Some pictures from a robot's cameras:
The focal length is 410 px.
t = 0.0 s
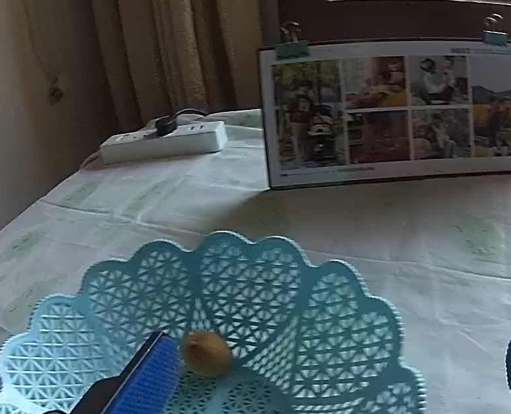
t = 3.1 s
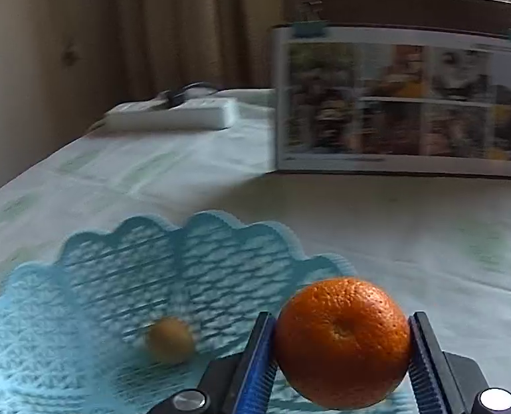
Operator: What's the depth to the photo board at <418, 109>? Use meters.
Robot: 0.357 metres
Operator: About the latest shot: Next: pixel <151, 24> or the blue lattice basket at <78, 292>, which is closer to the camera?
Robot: The blue lattice basket at <78, 292>
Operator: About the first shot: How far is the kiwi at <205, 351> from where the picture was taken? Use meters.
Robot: 0.218 metres
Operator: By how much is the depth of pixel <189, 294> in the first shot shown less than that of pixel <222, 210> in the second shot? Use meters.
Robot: 0.100 metres
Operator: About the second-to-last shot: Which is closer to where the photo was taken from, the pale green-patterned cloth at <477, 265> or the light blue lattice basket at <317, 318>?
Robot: The light blue lattice basket
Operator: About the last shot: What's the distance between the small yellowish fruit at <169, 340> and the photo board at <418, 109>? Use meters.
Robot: 0.299 metres
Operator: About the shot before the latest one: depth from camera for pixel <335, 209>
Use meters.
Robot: 0.369 metres
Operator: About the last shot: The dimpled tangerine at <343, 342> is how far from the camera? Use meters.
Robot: 0.098 metres
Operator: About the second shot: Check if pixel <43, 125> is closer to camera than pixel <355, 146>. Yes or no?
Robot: No
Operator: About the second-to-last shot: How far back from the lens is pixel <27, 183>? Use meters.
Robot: 0.775 metres
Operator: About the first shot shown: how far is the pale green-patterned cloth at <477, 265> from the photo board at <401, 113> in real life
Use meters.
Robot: 0.182 metres
